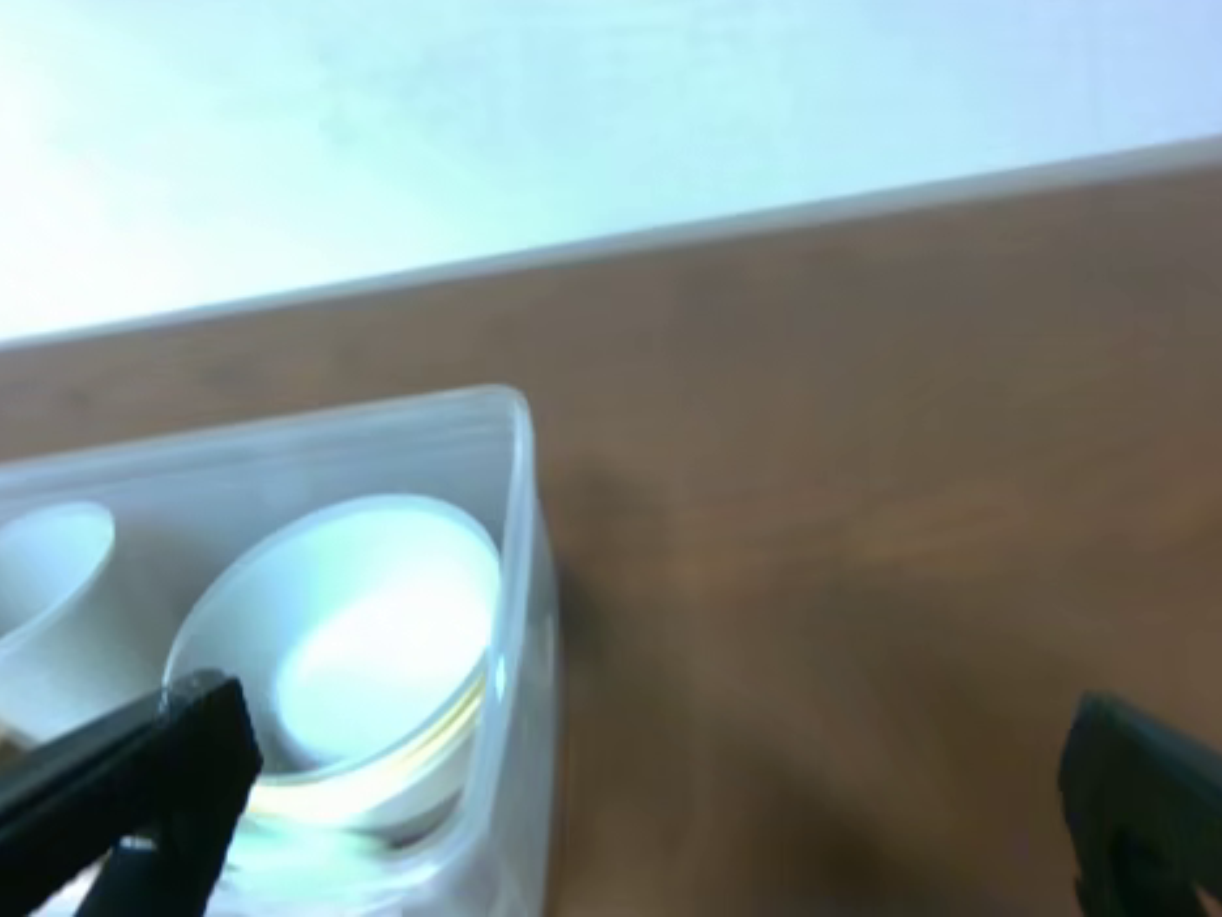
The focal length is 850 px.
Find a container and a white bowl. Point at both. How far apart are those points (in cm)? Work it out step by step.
Container: pixel (202, 489), depth ≈ 34.0 cm
White bowl: pixel (343, 617), depth ≈ 33.3 cm
Difference in the image plane ≈ 7.8 cm
Depth difference = 34.0 - 33.3 = 0.7 cm
Straight-line distance = √(difference in the image plane² + depth difference²) = √(7.8² + 0.7²) = 7.8 cm
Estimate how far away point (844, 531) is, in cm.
37.3
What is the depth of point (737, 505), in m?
0.398
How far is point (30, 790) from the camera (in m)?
0.069
